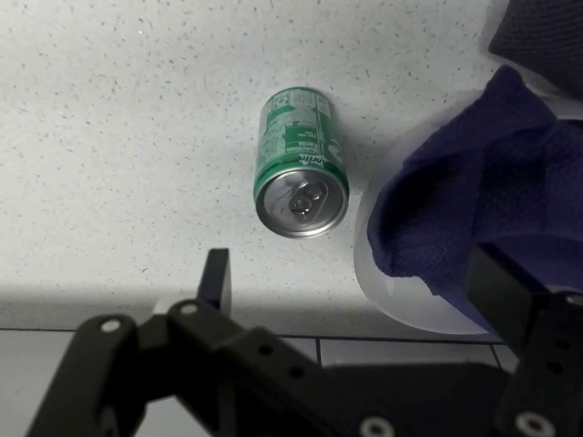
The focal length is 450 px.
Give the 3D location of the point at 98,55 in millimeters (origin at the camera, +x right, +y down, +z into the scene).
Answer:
(-133, -113, 301)

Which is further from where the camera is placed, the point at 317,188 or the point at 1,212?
the point at 1,212

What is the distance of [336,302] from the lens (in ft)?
1.53

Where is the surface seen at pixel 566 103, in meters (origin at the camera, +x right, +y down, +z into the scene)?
(0.191, -0.080, 0.323)

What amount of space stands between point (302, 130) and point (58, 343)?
1.321 ft

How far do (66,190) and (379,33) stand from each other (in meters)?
0.28

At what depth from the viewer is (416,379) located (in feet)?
0.31

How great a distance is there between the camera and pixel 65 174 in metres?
0.36

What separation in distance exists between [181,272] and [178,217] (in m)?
0.07

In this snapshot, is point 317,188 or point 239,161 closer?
point 317,188

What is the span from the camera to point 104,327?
4.10 inches

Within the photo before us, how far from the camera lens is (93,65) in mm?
305

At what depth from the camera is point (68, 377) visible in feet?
0.29

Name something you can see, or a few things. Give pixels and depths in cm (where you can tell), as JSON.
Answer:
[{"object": "towel", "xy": [517, 182], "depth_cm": 31.9}, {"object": "bowl", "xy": [390, 297]}]

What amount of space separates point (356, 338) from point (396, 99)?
0.29 meters

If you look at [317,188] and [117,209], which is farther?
[117,209]

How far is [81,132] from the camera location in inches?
13.32

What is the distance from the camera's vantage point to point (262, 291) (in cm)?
45.8
